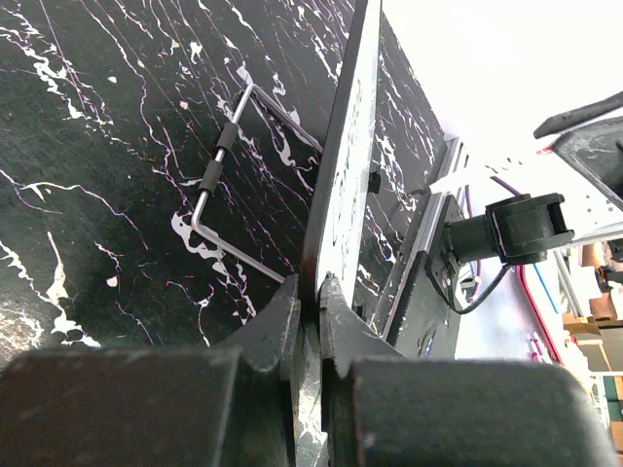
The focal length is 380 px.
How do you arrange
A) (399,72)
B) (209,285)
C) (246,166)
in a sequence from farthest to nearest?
(399,72) → (246,166) → (209,285)

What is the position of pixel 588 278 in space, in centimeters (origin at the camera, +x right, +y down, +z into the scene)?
(100.6, 15.2, 137.0)

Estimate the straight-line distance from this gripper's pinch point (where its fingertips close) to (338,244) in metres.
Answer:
0.02

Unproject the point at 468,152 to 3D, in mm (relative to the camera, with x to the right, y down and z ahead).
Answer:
(314, -171, 762)

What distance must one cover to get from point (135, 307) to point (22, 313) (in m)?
0.05

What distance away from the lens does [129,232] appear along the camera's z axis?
21.8 cm

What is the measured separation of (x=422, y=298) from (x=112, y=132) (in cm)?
37.7

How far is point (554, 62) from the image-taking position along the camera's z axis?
0.62 m

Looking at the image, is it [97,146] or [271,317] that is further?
[97,146]

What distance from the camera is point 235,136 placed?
0.972ft

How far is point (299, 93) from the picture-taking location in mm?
383

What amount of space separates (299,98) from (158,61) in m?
0.15

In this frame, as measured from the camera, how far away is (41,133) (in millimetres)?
195

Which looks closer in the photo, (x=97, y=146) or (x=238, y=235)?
(x=97, y=146)

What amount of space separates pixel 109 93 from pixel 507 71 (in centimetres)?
65.6

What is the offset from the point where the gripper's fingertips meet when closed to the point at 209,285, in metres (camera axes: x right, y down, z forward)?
(-0.066, 0.013, 0.100)

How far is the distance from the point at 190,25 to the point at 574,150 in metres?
0.28

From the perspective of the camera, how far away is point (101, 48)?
0.763ft

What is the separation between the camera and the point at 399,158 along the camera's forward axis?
53.1 cm

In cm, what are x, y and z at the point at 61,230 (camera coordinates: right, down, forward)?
(-12.8, -0.4, 19.1)

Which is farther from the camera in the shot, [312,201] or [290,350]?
[312,201]

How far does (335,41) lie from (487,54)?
332 mm

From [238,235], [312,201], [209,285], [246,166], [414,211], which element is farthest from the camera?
[414,211]

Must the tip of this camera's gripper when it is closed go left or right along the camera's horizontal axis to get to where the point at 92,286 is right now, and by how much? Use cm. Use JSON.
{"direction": "left", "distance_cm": 11.3}

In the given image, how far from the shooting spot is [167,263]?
23.1cm

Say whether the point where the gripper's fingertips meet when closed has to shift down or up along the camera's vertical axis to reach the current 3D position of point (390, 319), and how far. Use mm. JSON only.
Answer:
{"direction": "down", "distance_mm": 71}

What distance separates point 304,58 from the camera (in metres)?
0.41
